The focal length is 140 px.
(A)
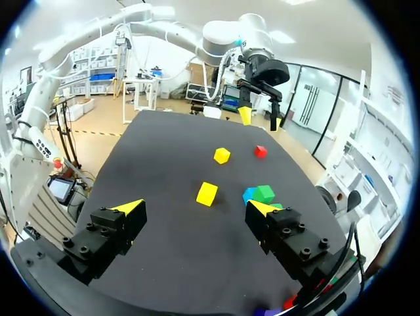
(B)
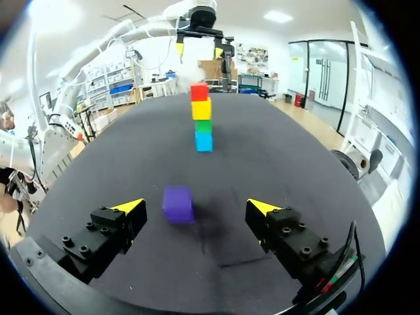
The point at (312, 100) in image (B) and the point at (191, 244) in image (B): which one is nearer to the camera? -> point at (191, 244) in image (B)
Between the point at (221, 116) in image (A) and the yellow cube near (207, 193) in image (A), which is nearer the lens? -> yellow cube near (207, 193) in image (A)
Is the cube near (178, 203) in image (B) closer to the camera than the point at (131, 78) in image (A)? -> Yes.
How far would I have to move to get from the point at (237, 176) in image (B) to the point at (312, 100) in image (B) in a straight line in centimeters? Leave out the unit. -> 462
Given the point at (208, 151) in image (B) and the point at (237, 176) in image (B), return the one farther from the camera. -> point at (208, 151) in image (B)
